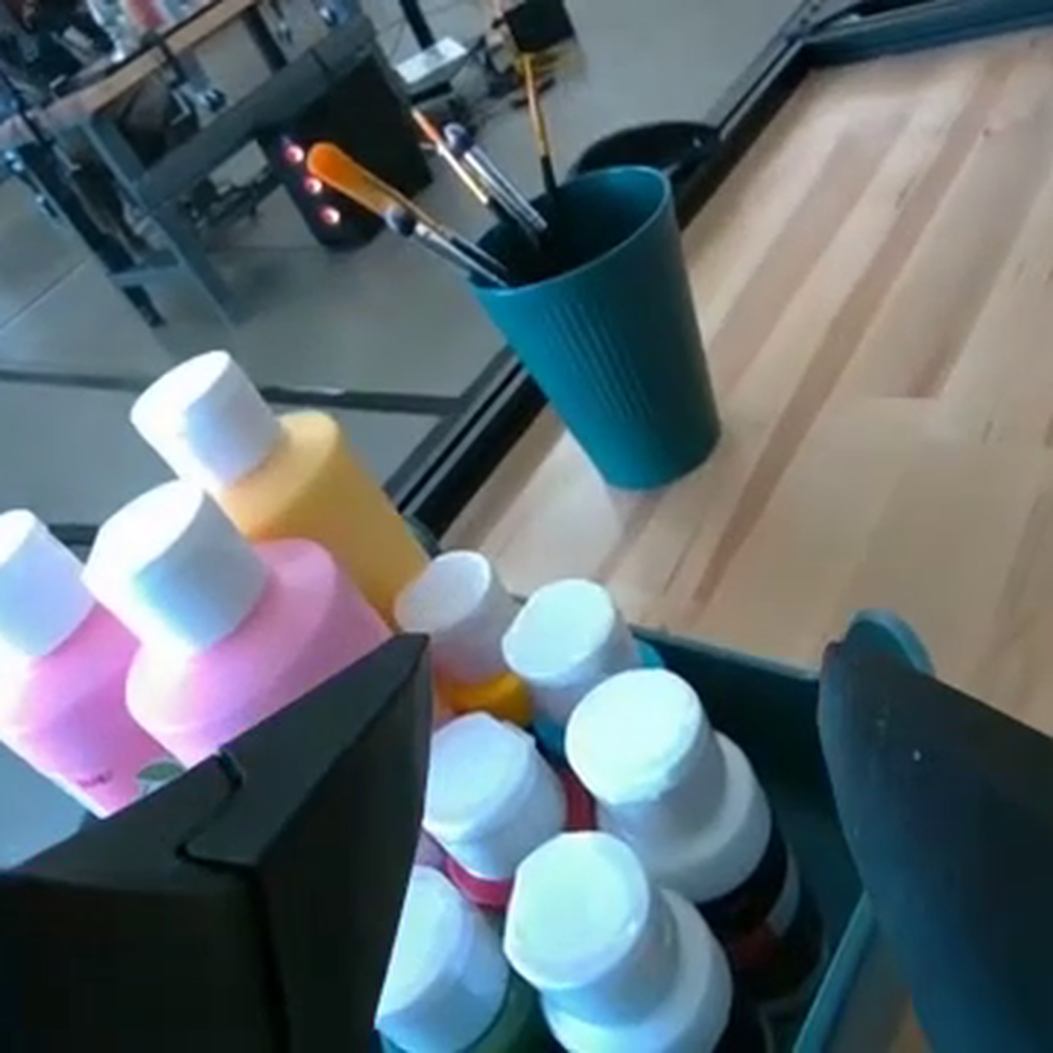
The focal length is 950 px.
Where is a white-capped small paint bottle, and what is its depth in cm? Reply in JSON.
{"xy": [612, 949], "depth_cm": 14.8}
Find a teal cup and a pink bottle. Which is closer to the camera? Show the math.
Teal cup: at (601, 323), depth: about 32.8 cm
Pink bottle: at (250, 615), depth: about 17.9 cm
Depths: 17.9 < 32.8
Answer: pink bottle
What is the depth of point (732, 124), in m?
0.578
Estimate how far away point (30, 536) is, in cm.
19.6
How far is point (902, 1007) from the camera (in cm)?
21.4
